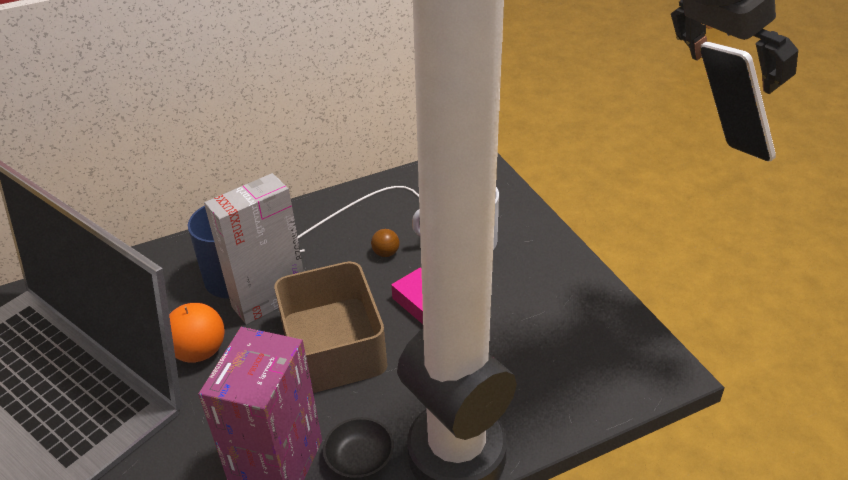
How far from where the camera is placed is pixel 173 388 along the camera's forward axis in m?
0.926

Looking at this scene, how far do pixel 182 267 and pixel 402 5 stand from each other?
597mm

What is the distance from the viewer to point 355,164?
1567 mm

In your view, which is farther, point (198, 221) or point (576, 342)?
point (198, 221)

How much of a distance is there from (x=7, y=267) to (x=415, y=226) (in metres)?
0.737

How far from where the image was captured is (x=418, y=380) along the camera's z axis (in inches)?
31.13

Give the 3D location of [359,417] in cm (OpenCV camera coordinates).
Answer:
(-7.3, 20.0, 92.0)

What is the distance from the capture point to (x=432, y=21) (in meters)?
0.538

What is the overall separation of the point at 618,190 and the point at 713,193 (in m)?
0.288

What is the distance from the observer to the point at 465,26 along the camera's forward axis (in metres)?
0.535

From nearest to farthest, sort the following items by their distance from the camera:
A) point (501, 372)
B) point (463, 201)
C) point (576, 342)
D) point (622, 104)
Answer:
point (463, 201) < point (501, 372) < point (576, 342) < point (622, 104)

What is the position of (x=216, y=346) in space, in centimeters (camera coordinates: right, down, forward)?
(-25.4, 13.0, 99.5)

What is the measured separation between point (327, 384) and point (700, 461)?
1140 millimetres

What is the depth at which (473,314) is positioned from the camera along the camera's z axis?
712 mm

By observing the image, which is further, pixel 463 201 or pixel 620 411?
pixel 620 411

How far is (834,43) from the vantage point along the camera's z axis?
3.201 metres

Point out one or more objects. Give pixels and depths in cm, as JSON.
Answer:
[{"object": "laptop", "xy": [79, 344], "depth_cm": 102.8}]

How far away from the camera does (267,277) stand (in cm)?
103.9
